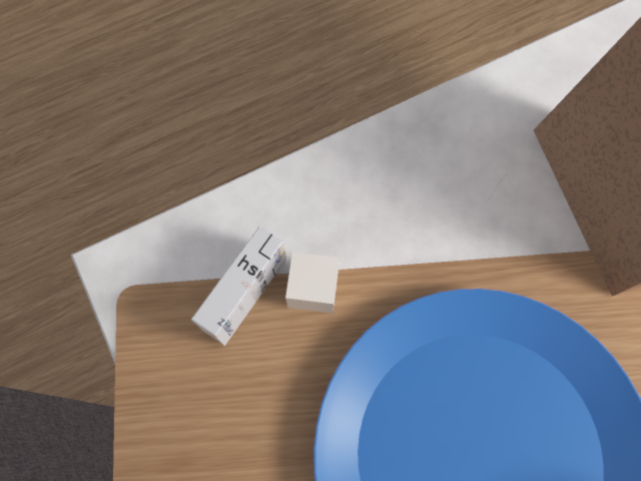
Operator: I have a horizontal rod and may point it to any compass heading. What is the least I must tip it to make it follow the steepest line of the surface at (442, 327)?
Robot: 31 deg
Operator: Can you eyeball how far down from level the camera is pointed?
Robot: 72 deg
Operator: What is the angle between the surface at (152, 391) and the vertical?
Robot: 90 deg
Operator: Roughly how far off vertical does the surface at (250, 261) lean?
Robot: 90 deg
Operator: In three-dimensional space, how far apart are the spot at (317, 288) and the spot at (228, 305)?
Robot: 7 cm
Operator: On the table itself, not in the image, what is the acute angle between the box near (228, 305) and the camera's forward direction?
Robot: 34 deg
